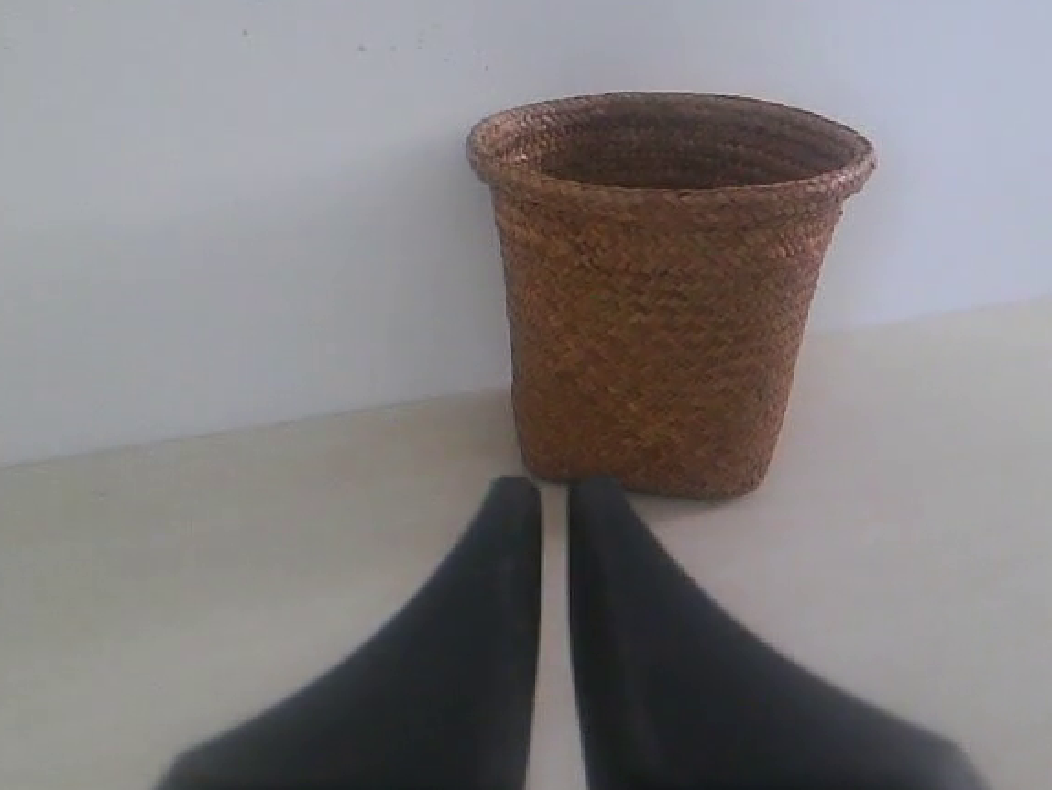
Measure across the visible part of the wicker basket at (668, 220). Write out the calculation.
Physical span: about 28.5 cm
Edge pixels: (670, 94), (670, 493)
Apparent span = 493 - 94 = 399 px
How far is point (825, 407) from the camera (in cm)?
69.5
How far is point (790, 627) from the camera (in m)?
0.481
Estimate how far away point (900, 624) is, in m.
0.482
